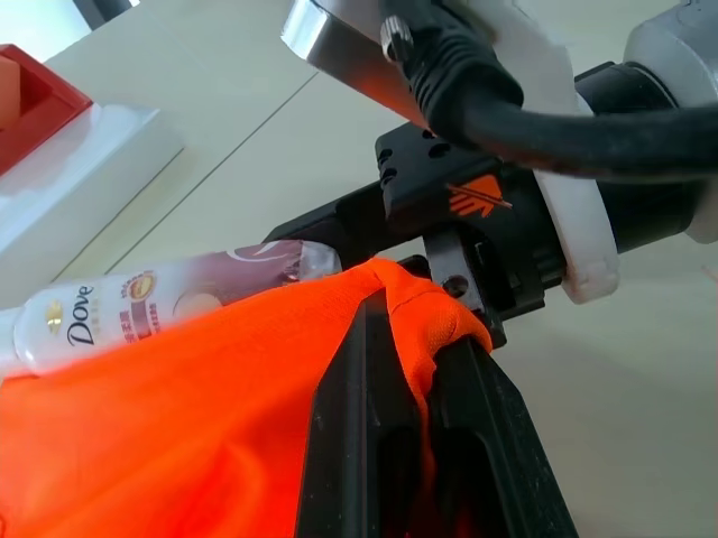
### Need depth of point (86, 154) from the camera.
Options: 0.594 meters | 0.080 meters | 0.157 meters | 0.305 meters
0.305 meters

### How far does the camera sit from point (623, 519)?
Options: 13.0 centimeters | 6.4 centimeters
13.0 centimeters

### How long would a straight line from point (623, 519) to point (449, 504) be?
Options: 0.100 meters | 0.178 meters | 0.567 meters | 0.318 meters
0.100 meters

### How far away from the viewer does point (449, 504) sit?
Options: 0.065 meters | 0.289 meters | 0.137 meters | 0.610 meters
0.065 meters

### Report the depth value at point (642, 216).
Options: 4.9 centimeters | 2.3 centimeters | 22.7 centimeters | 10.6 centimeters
10.6 centimeters

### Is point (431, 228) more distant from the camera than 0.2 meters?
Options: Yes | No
No

